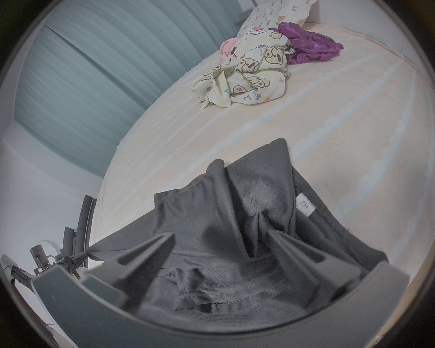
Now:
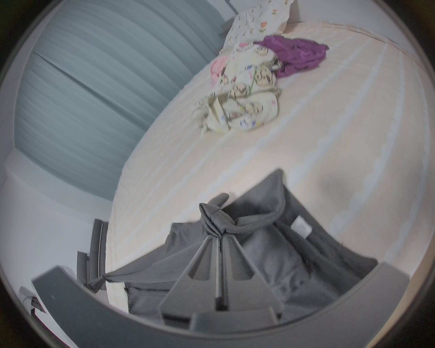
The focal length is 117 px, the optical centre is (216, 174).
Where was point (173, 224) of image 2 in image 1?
[156, 195]
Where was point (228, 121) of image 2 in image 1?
[231, 95]
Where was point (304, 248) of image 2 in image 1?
[306, 228]
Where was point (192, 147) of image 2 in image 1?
[190, 121]
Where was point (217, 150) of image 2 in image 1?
[216, 123]
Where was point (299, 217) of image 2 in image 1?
[302, 194]
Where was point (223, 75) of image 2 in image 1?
[232, 55]
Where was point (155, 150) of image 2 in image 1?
[152, 126]
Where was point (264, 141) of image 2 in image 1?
[267, 115]
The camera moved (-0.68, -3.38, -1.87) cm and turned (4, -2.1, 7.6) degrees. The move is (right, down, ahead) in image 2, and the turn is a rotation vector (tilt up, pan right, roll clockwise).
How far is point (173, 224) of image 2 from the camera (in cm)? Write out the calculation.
Match in image 1: (156, 195)
Lens distortion: too large to triangulate
Estimated depth ≈ 22.6 cm
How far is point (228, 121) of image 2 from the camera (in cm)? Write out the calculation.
Match in image 1: (231, 95)
Lens distortion: too large to triangulate
Estimated depth ≈ 24.0 cm
